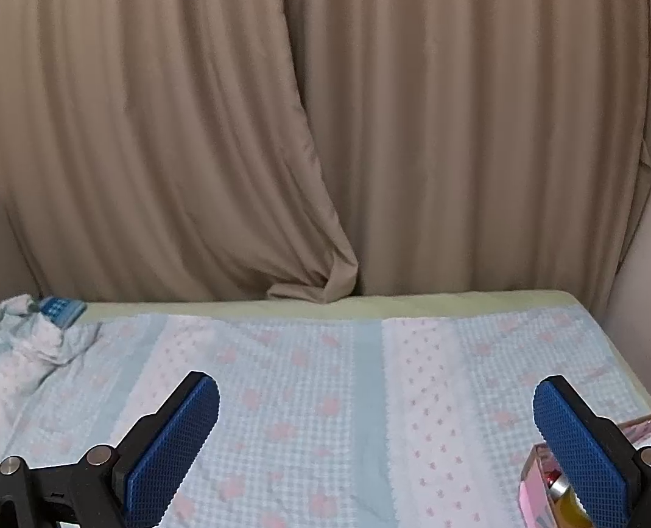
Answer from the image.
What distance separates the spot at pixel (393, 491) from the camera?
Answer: 53.2 centimeters
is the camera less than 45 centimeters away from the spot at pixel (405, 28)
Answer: no
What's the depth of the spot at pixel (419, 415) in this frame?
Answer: 66.4 centimeters
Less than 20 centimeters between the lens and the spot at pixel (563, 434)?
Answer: yes
